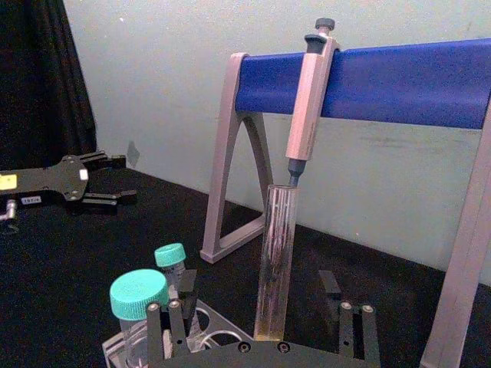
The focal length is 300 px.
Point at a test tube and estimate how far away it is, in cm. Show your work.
Location: (281, 195)
Edges: (261, 262), (290, 264)
Size in the image = sqrt((290 - 261)^2 + (264 - 262)^2) = 29 px
Actual size ≈ 1.6 cm
Distance from the camera = focal length * actual size / size in the image = 300 * 1.6 / 29 = 16.6 cm
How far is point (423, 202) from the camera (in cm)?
38.1
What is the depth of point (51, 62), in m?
0.824
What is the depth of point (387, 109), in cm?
26.7
